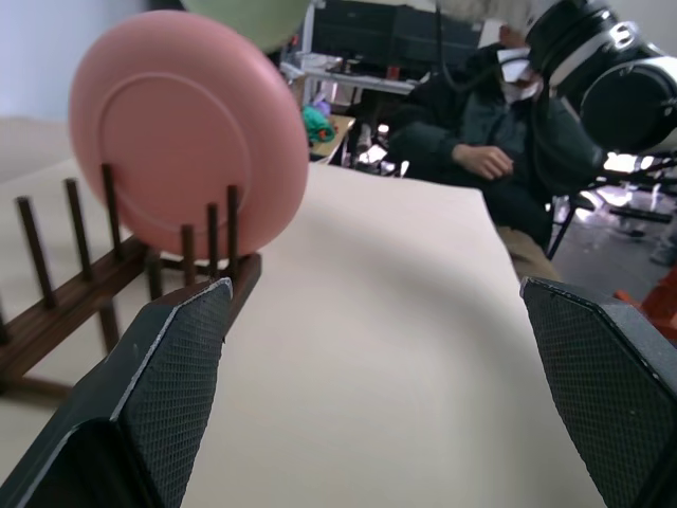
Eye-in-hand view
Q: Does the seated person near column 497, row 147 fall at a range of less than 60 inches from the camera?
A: Yes
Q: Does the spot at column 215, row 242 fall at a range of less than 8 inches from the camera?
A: No
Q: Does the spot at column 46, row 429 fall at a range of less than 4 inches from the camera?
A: Yes
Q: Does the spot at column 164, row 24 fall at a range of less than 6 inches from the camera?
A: No
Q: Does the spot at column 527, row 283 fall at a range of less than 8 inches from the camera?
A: Yes
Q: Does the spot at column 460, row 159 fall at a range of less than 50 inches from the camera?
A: Yes
